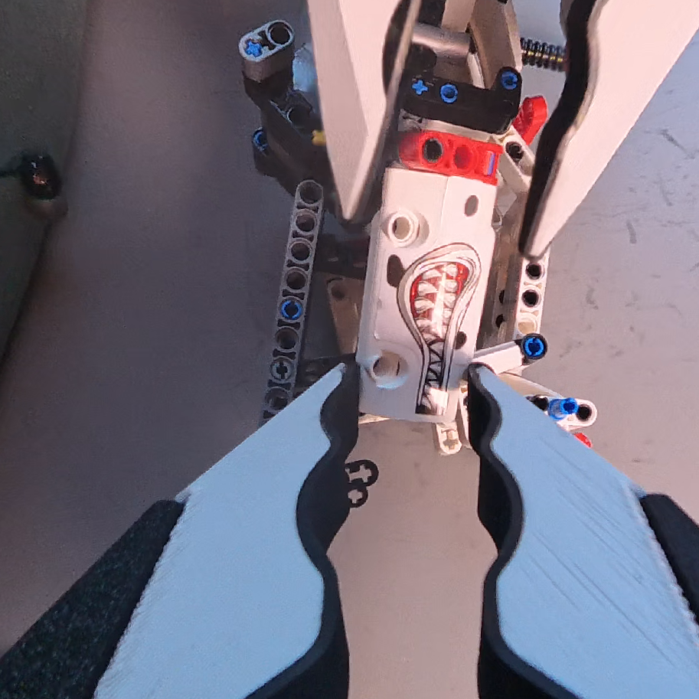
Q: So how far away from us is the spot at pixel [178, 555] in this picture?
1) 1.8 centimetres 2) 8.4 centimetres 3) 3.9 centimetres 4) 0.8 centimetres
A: 2)
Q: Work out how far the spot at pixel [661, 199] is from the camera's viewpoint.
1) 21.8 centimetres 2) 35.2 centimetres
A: 1)
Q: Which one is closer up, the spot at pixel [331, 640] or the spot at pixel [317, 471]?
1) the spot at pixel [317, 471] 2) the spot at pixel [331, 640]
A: 2)
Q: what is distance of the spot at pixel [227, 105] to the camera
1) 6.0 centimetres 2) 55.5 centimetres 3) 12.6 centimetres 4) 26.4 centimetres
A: 4)
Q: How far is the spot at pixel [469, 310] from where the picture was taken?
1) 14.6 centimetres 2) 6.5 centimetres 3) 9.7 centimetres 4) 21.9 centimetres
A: 1)
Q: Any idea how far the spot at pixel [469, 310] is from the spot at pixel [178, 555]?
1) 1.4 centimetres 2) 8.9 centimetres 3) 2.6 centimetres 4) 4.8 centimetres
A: 2)
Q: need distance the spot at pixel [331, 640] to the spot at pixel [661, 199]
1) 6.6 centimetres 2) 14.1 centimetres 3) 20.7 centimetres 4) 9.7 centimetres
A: 3)
